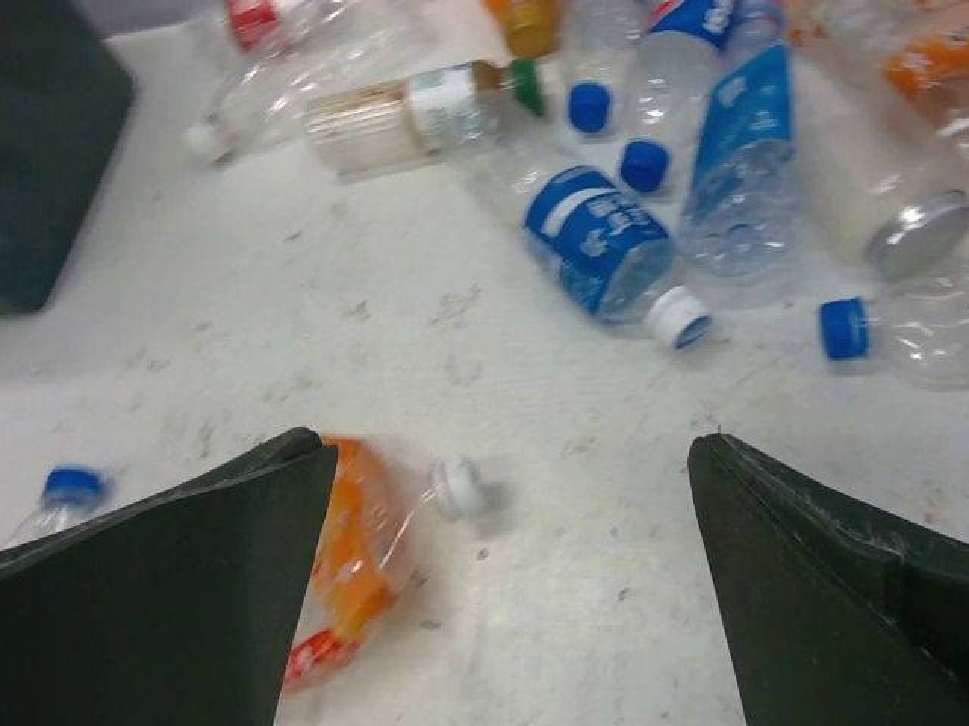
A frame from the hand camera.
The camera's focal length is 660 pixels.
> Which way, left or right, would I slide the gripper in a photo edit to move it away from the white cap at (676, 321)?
Left.
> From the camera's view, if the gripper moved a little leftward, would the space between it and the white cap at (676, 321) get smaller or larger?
Larger.
